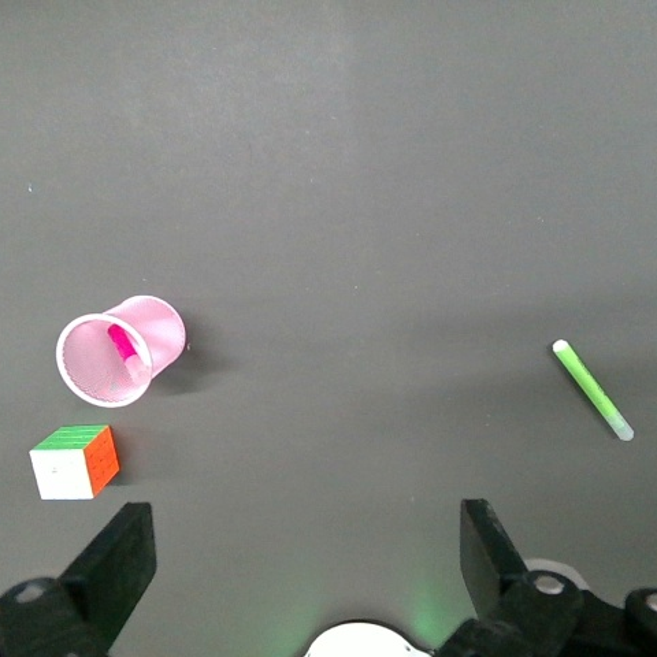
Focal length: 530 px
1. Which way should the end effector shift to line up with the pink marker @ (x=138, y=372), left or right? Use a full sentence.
Relative to the gripper, the pink marker @ (x=138, y=372) is on the left.
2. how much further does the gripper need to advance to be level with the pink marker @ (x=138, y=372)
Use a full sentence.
Along where the gripper points, the separation between its tips and the pink marker @ (x=138, y=372) is 36.0 centimeters.
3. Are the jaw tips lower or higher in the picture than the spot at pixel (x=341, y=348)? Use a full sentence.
In the picture, the jaw tips appear lower than the spot at pixel (x=341, y=348).
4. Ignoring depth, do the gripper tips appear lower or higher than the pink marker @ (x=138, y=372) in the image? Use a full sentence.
The gripper tips are lower in the image.
